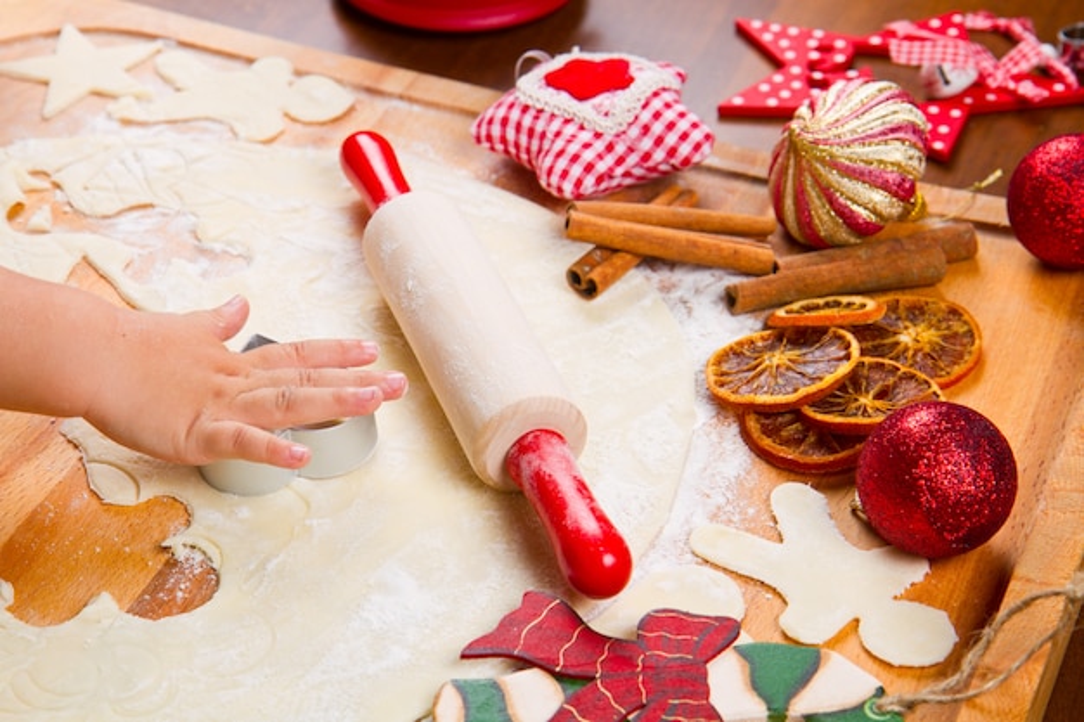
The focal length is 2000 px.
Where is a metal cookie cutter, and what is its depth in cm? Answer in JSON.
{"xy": [319, 438], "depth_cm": 69.8}
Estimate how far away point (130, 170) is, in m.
0.84
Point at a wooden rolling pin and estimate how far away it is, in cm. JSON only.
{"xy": [485, 364], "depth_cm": 69.8}
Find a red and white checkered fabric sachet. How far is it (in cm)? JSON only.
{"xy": [596, 127], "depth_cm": 81.8}
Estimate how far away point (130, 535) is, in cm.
69.2
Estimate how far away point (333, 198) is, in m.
0.83
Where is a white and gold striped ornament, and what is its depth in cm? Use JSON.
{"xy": [849, 163], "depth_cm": 76.7}
